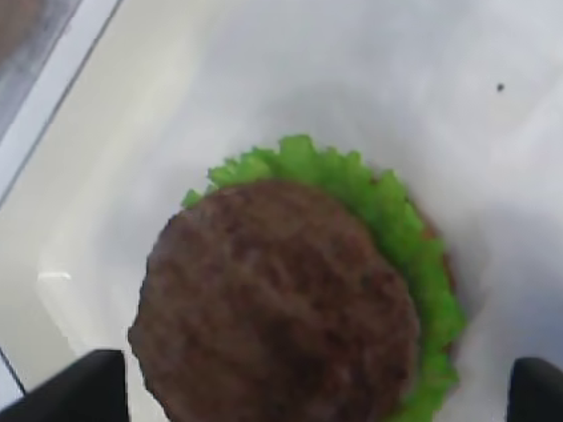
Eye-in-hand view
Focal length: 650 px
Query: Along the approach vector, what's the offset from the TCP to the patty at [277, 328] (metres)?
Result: 0.051
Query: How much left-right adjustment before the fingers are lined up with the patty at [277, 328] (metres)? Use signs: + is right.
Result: -0.013
